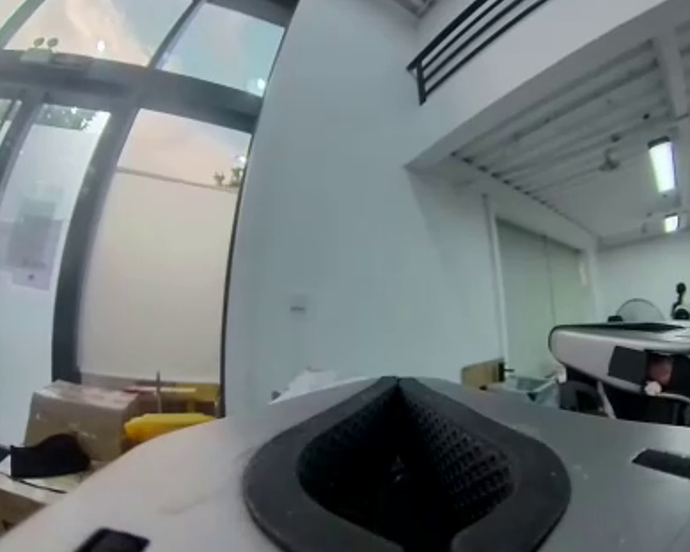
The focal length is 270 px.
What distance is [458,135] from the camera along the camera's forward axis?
1.634 meters

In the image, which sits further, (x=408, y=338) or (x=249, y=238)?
(x=408, y=338)

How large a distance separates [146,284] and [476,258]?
2579 millimetres

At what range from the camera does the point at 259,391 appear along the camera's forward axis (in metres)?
1.410

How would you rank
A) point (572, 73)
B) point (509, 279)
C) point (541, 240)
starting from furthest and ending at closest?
point (541, 240) → point (509, 279) → point (572, 73)

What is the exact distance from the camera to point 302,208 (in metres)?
1.641

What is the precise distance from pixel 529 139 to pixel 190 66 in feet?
9.667

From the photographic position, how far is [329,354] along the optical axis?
1.603 meters

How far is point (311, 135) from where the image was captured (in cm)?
172.5

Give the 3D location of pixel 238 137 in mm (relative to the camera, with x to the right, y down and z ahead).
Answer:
(-828, -1014, 1837)

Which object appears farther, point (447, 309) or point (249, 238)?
point (447, 309)

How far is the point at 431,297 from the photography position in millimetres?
2013

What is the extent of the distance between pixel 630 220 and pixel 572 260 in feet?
4.662

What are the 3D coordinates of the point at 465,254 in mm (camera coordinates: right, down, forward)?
(1088, -182, 2263)

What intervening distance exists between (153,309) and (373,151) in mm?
1852

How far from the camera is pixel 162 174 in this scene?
1584 mm

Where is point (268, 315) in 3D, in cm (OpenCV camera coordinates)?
(-42.1, 21.7, 148.8)

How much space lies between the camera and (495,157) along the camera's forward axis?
2180 millimetres

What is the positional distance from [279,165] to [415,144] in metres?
1.096

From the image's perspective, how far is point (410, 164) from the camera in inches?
80.14

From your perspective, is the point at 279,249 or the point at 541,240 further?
the point at 541,240

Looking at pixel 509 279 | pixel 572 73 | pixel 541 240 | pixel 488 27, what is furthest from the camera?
pixel 541 240

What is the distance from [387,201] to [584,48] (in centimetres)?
159.4
